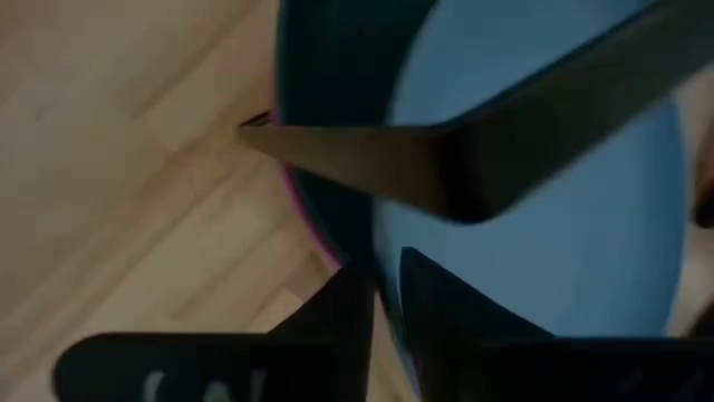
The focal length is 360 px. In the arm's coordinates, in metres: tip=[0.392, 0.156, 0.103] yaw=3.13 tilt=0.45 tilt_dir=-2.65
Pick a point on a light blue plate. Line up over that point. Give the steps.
Light blue plate: at (573, 260)
Where the gripper would land: (305, 215)
Error right in the image ≈ 0.120 m
Error up in the image ≈ -0.020 m
Image right, in the arm's axes = (cos(yaw), sin(yaw)) = (cos(3.13), sin(3.13)) = (-1.000, 0.012)
Image up, in the arm's axes = (-sin(yaw), cos(yaw)) = (-0.012, -1.000)
Move = error right · image right + error up · image up = 0.120 · (-1.000, 0.012) + (-0.020) · (-0.012, -1.000) = (-0.120, 0.021) m
Goal = tip + move = (0.392, 0.156) + (-0.120, 0.021) = (0.272, 0.177) m
Distance to move = √((-0.120)² + 0.021²) = 0.122 m
Already lined up (within 0.02 m)? 0.122 ≥ 0.02, so no
